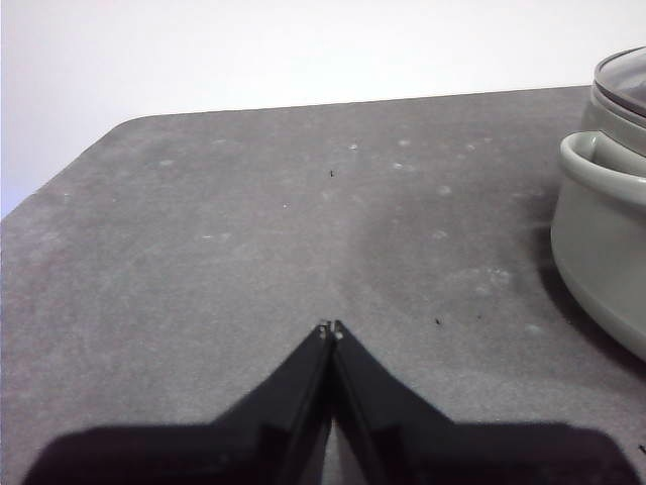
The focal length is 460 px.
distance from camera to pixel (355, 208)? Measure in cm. It's roughly 44.2 centimetres from the lens.
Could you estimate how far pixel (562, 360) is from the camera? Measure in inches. The camera is 10.6 inches from pixel (562, 360).
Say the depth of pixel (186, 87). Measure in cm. Estimated at 71.5 centimetres.
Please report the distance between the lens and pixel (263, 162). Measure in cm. 55.6 centimetres.
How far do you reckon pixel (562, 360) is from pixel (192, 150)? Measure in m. Roughly 0.505 metres in a straight line.
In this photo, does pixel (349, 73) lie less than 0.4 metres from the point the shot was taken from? no
